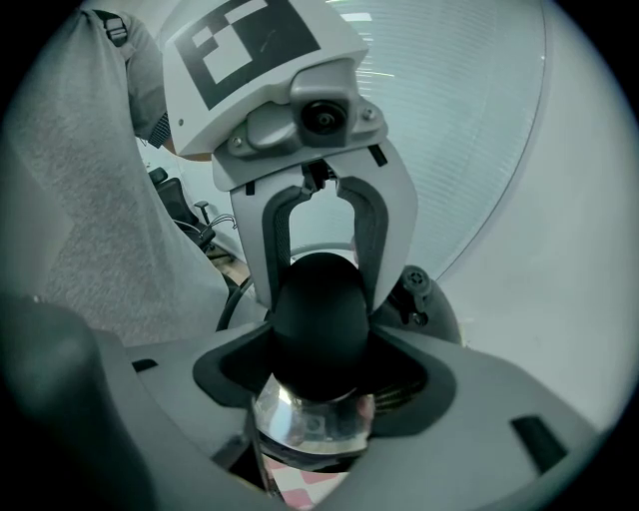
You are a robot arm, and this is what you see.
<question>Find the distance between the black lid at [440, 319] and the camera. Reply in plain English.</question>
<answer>In camera coordinates, the black lid at [440, 319] has a depth of 3.6 in.</answer>
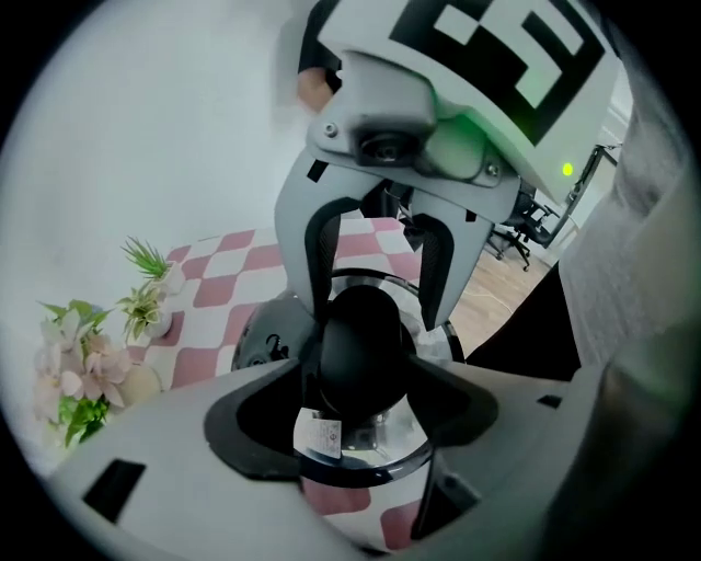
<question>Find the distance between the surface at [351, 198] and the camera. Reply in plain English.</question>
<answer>In camera coordinates, the surface at [351, 198] has a depth of 3.4 in.</answer>
